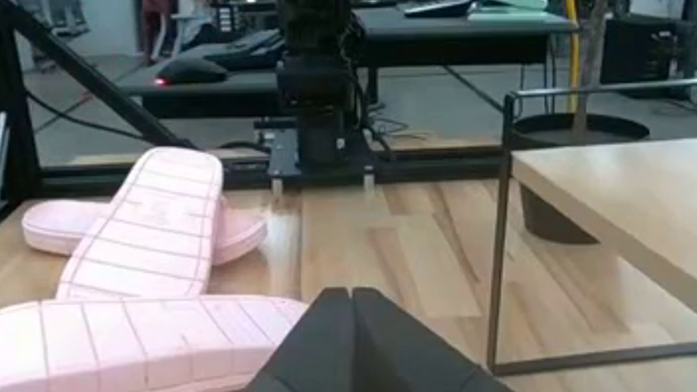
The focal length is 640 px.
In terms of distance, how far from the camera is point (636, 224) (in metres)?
0.27

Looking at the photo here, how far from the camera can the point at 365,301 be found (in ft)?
0.33

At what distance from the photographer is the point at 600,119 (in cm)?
65.3

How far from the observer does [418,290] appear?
0.53 metres

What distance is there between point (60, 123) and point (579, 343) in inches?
27.88

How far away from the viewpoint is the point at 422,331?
88 mm

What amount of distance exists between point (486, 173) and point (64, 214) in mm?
482

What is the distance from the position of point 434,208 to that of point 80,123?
0.45 metres

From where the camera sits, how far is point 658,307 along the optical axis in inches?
19.44

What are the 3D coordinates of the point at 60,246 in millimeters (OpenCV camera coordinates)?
(-277, 49, 602)

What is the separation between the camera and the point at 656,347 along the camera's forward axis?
17.43 inches

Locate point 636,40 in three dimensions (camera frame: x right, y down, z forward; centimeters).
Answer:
(154.9, -83.9, 361.0)

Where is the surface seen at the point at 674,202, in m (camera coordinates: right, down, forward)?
(0.142, 0.003, 0.294)

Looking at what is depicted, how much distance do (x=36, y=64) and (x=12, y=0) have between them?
0.254 feet

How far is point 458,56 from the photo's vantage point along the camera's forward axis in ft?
3.52

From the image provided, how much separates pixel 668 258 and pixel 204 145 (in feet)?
2.76

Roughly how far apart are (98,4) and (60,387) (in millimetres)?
4674

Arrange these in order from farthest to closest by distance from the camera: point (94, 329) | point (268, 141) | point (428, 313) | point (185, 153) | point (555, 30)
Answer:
point (555, 30)
point (268, 141)
point (185, 153)
point (428, 313)
point (94, 329)

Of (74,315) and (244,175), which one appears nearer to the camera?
(74,315)

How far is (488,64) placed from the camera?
1.09 m

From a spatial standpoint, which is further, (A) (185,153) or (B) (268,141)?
(B) (268,141)

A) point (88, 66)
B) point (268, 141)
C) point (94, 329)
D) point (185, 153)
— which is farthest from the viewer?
point (268, 141)

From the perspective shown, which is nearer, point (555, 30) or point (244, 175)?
point (244, 175)
